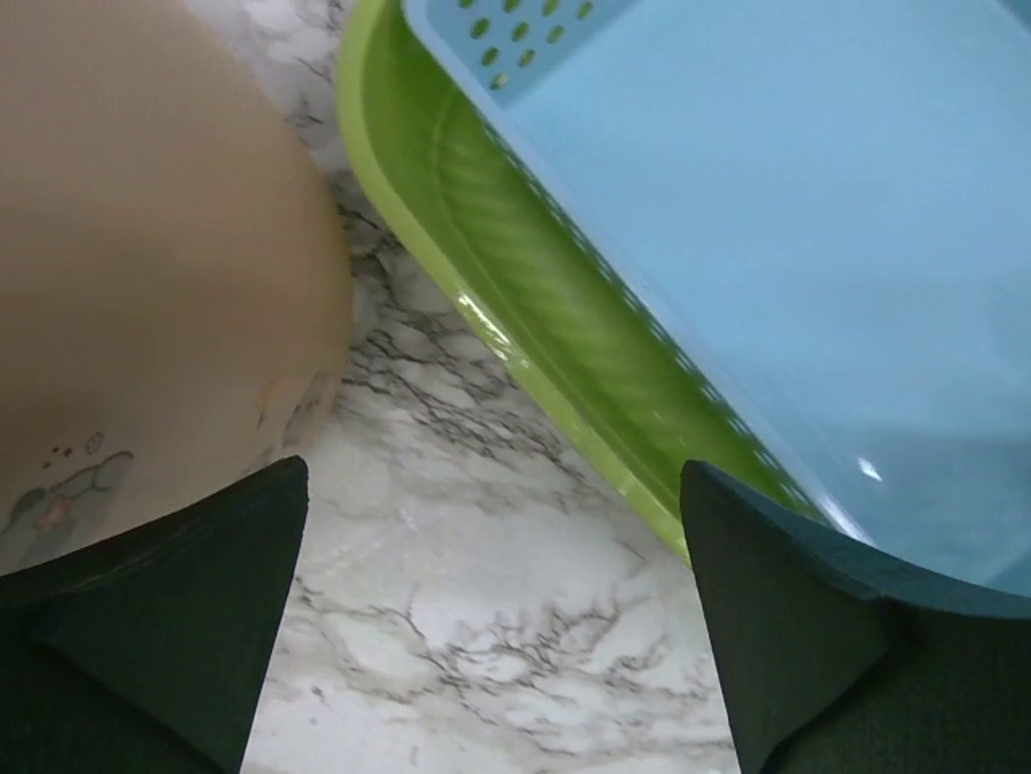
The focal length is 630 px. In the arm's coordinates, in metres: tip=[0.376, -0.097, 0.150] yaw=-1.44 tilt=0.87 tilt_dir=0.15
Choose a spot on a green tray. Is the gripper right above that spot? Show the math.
Green tray: at (535, 297)
Spot straight below the gripper: (511, 435)
Error right in the image: about 0.010 m
Error up in the image: about 0.061 m
Image right, in the arm's axes = (cos(yaw), sin(yaw)) = (cos(-1.44), sin(-1.44)) = (0.130, -0.991)
Image up, in the arm's axes = (-sin(yaw), cos(yaw)) = (0.991, 0.130)
Move = error right * image right + error up * image up = 0.010 * (0.130, -0.991) + 0.061 * (0.991, 0.130) = (0.062, -0.002) m
New position = tip + move = (0.376, -0.097) + (0.062, -0.002) = (0.438, -0.099) m
Distance to move = sqrt(0.062^2 + (-0.002)^2) = 0.062 m
Lined up (within 0.02 m)? 0.062 >= 0.02, so no
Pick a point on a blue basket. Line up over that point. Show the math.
Blue basket: at (796, 176)
Spot straight below the gripper: (511, 435)
Error right in the image: about 0.122 m
Error up in the image: about 0.111 m
Image right, in the arm's axes = (cos(yaw), sin(yaw)) = (cos(-1.44), sin(-1.44)) = (0.130, -0.991)
Image up, in the arm's axes = (-sin(yaw), cos(yaw)) = (0.991, 0.130)
Move = error right * image right + error up * image up = 0.122 * (0.130, -0.991) + 0.111 * (0.991, 0.130) = (0.126, -0.106) m
New position = tip + move = (0.376, -0.097) + (0.126, -0.106) = (0.502, -0.203) m
Distance to move = sqrt(0.126^2 + (-0.106)^2) = 0.165 m
Lined up before moving (within 0.02 m)? 0.165 >= 0.02, so no
